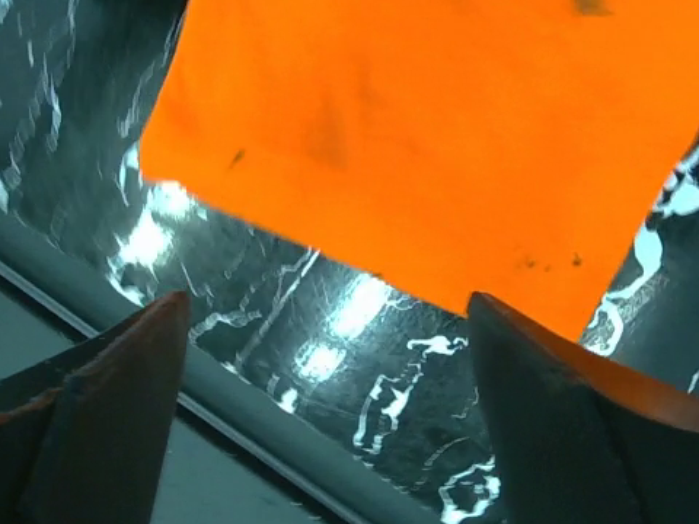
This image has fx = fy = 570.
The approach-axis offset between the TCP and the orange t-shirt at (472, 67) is 114 mm.
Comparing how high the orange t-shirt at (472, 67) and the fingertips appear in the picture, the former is higher.
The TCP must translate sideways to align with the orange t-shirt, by 58 mm right.
